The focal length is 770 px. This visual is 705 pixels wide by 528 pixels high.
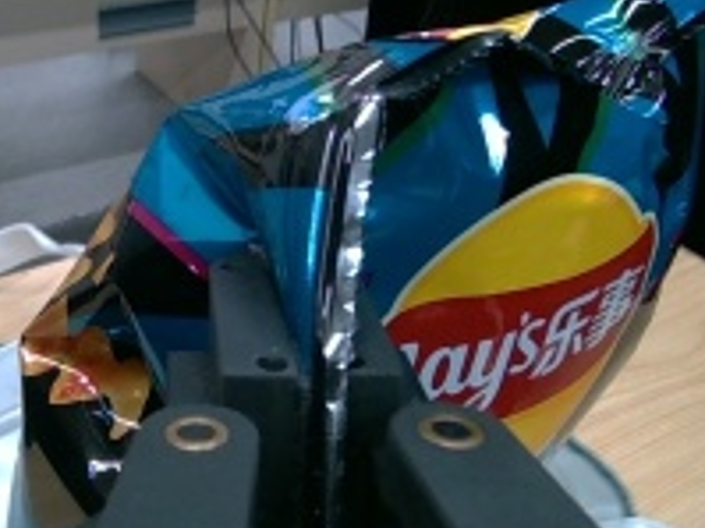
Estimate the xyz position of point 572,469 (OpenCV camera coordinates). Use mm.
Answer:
(76, 73, 294)

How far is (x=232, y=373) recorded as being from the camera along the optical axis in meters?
0.080

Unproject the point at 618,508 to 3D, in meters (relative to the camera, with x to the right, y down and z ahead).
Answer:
(0.087, 0.082, 0.280)

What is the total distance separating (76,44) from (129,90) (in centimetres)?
68.0

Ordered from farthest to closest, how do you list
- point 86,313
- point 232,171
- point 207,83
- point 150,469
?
point 207,83, point 86,313, point 232,171, point 150,469

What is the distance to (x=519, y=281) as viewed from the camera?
0.434 feet

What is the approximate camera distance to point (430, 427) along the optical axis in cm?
7.7

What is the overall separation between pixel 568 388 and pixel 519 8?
1521 mm

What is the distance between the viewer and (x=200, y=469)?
2.58 inches

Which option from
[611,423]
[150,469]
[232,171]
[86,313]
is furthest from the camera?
[611,423]

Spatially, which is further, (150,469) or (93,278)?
(93,278)

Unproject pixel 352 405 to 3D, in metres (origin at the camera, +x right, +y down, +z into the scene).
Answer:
(0.000, 0.015, 0.085)

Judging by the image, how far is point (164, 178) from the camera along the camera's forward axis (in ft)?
0.435

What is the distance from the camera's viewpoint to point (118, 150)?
1795mm

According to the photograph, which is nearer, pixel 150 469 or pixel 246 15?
pixel 150 469

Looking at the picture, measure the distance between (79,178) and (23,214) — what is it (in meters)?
0.185

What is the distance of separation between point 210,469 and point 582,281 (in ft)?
0.302

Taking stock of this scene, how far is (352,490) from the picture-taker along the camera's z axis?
86mm

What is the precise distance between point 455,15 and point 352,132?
1503 millimetres

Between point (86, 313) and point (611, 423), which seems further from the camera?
point (611, 423)

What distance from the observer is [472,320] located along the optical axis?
0.131 meters

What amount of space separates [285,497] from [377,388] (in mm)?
15

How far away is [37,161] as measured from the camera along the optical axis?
1.707m
